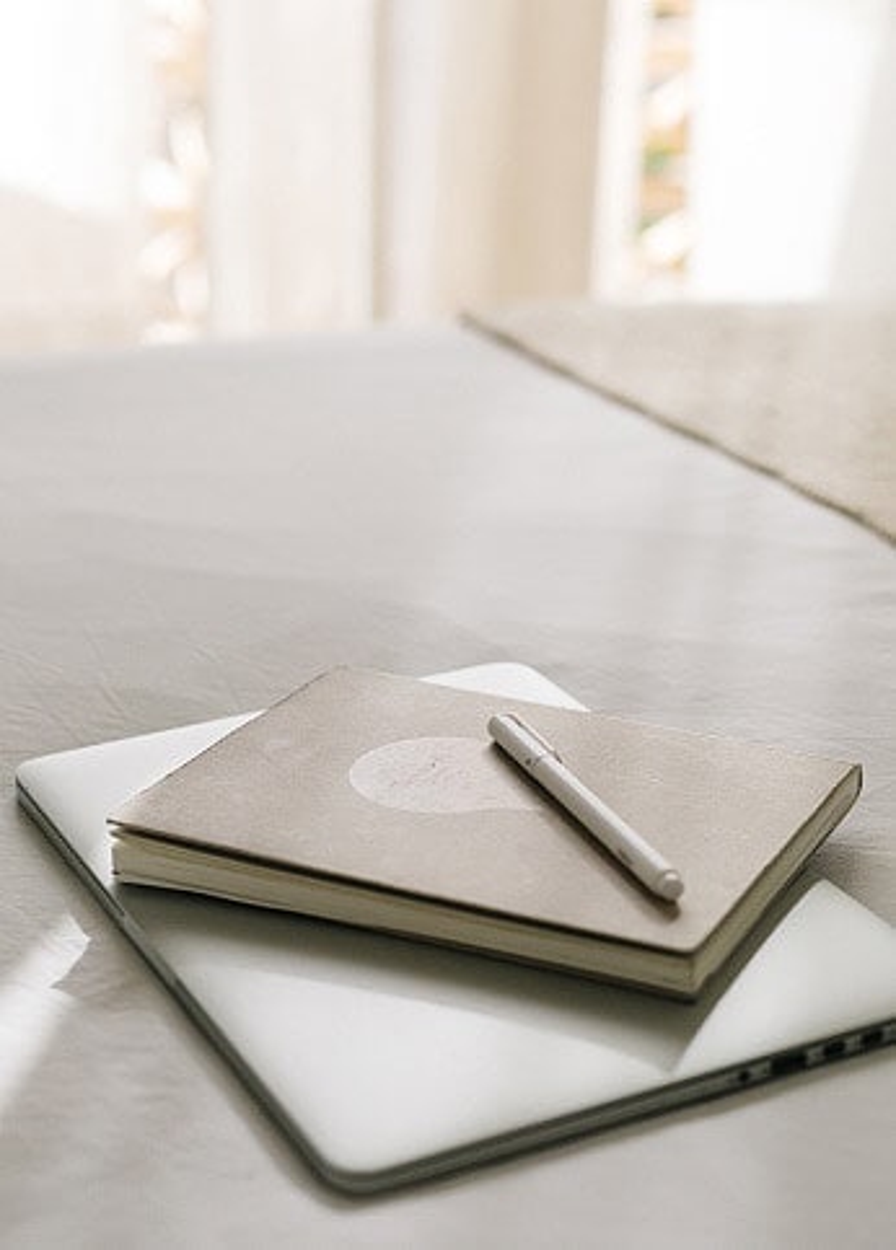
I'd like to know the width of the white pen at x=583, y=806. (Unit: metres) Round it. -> Close to 0.01 m.
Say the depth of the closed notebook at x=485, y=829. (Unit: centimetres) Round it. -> Roughly 111 cm.
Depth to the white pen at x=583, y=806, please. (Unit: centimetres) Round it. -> I'd estimate 112 cm.
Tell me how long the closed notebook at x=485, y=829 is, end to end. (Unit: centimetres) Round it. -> It's about 24 cm long.
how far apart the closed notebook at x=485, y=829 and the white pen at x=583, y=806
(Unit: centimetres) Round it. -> I get 3 cm.
